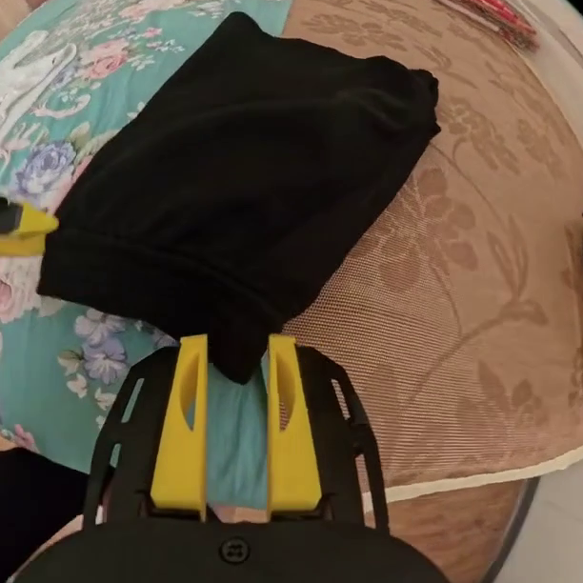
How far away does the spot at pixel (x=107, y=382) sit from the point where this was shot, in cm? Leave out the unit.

18.2

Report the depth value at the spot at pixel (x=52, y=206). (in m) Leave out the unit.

0.223

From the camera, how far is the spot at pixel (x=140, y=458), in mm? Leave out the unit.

55

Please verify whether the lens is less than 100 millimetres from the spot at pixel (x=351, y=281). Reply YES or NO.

NO.

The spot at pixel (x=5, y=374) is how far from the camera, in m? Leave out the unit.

0.164

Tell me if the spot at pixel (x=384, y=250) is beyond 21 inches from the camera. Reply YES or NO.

NO.

